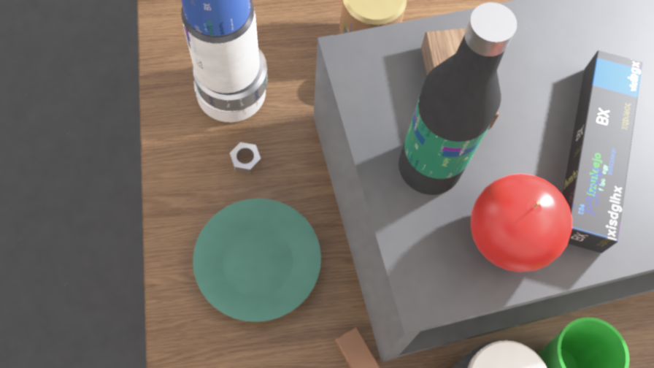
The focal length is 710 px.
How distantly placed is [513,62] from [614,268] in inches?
8.84

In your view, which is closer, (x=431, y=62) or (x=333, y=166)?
(x=431, y=62)

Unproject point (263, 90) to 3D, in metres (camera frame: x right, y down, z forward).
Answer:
(-0.075, -0.110, 0.840)

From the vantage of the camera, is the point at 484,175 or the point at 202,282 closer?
the point at 484,175

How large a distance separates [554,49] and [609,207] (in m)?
0.19

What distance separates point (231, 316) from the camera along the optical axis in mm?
764

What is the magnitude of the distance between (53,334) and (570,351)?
42.97 inches

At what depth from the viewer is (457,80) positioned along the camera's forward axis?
0.50 metres

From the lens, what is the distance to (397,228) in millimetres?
646

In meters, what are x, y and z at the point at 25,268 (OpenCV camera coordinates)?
(-0.644, 0.180, 1.521)

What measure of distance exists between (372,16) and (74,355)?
1020 mm

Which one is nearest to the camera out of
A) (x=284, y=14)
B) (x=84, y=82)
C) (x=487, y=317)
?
(x=487, y=317)

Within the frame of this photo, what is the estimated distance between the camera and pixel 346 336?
76.5 centimetres

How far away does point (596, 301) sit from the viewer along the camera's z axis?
0.79 m

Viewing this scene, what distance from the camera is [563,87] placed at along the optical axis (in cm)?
70.9

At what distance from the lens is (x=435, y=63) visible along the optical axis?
67.9 centimetres

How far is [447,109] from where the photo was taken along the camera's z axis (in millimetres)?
523
